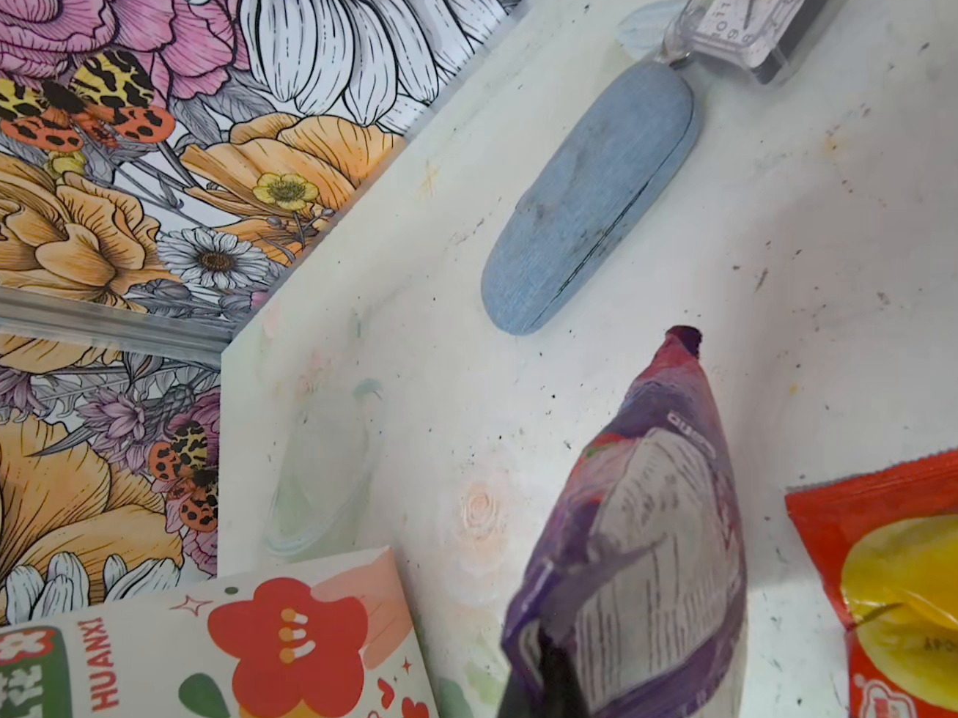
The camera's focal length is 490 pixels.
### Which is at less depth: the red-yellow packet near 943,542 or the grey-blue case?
the red-yellow packet

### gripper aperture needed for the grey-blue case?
0.061 m

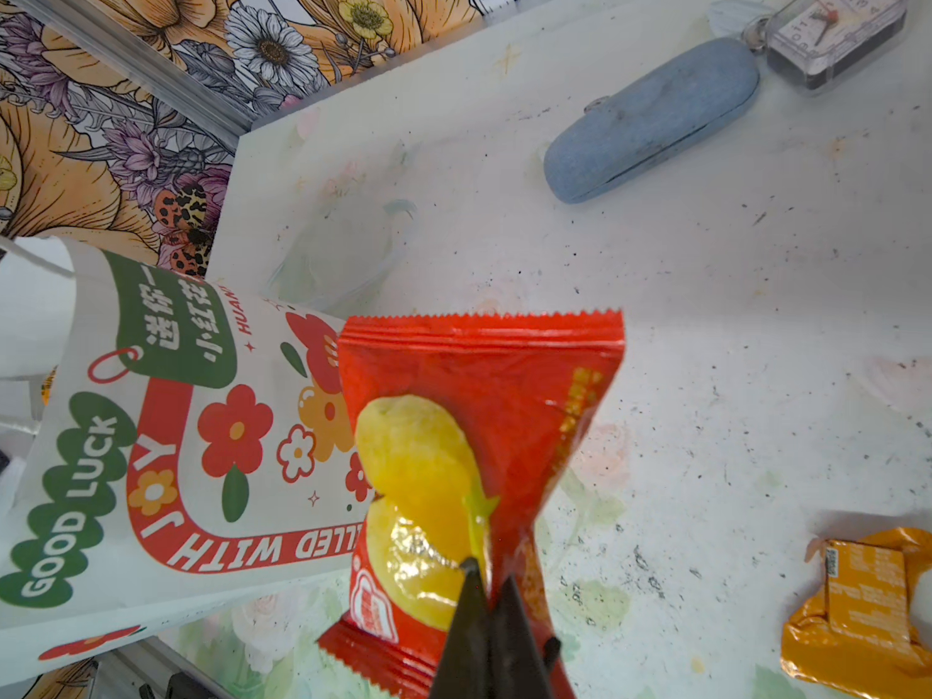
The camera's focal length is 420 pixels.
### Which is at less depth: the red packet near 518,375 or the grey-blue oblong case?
the red packet

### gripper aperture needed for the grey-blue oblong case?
0.062 m

